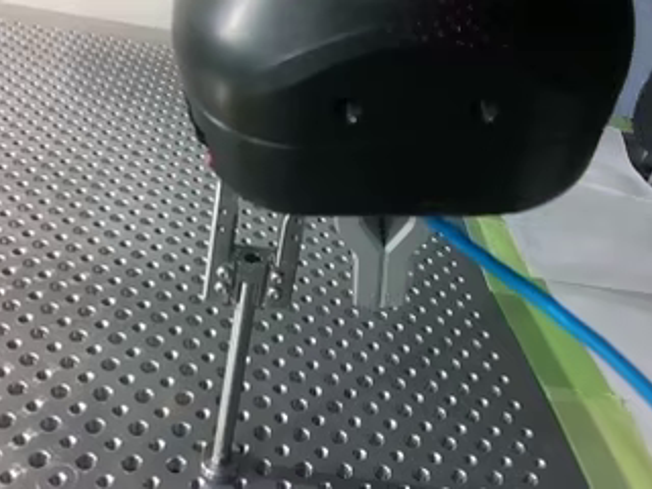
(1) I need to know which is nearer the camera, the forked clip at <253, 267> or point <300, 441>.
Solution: forked clip at <253, 267>
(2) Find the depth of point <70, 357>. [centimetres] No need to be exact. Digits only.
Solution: 33
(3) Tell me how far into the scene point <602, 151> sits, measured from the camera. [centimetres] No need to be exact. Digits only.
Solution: 82
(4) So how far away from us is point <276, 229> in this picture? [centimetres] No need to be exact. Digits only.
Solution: 47
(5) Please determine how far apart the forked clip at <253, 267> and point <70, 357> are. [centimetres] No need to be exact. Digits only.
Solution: 16
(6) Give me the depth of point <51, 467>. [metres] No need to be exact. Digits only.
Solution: 0.27
